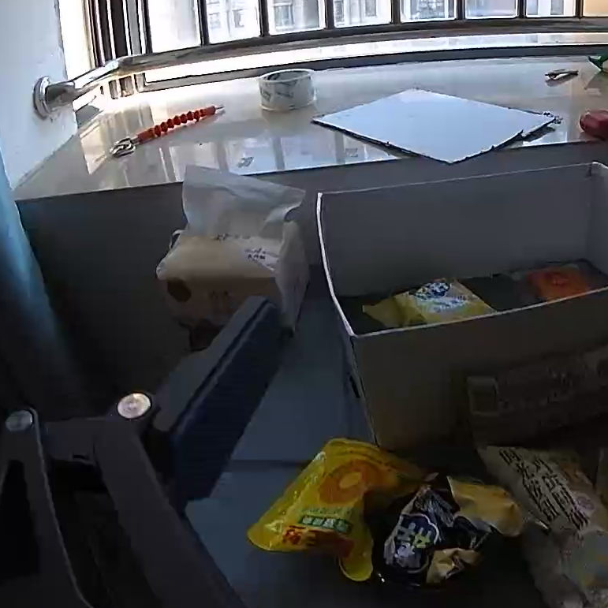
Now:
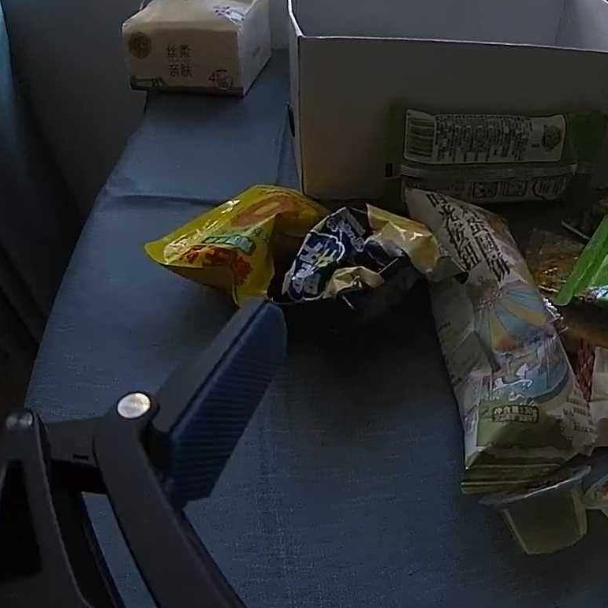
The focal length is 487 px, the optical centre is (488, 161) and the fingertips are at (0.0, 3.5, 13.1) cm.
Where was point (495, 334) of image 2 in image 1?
[582, 577]
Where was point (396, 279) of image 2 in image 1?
[489, 546]
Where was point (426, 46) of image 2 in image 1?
[475, 323]
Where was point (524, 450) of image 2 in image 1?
out of view
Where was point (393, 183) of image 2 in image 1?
[464, 433]
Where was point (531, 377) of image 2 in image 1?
out of view
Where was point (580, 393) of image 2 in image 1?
out of view
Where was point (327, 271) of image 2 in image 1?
[427, 552]
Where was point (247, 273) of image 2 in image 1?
[349, 549]
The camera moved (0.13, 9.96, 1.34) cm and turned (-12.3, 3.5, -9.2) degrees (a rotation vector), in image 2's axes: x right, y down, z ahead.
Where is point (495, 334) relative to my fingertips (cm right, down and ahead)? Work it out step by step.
Match in image 1: (582, 577)
Lens distortion: too large to triangulate
Estimated depth ≈ 21.1 cm
Right of the camera ≈ 0.3 cm
Down from the camera ≈ 7.8 cm
From the fingertips = (right, down, depth) − fingertips = (0.3, 7.8, 21.1) − (0.0, 3.5, 13.1) = (0.3, 4.3, 8.0) cm
Between the fingers? no
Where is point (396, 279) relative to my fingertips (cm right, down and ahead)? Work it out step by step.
Match in image 1: (489, 546)
Lens distortion: too large to triangulate
Estimated depth ≈ 22.4 cm
Right of the camera ≈ -4.4 cm
Down from the camera ≈ 5.6 cm
From the fingertips = (right, down, depth) − fingertips = (-4.4, 5.6, 22.4) − (0.0, 3.5, 13.1) = (-4.4, 2.1, 9.3) cm
Between the fingers? no
